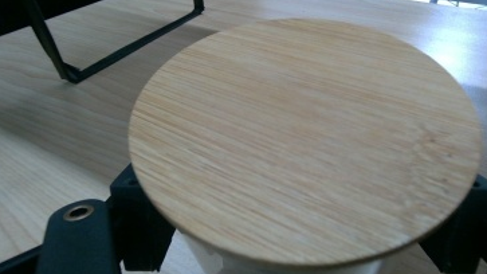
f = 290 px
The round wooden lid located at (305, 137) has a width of 8.4 cm.
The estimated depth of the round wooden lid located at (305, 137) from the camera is 7.1 cm.
